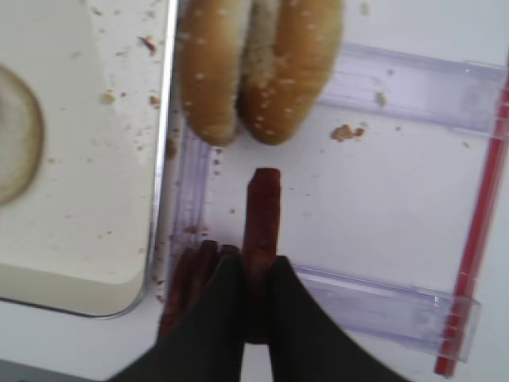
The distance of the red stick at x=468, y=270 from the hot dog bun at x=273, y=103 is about 16.6 cm.
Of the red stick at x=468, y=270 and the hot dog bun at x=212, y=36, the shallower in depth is the hot dog bun.
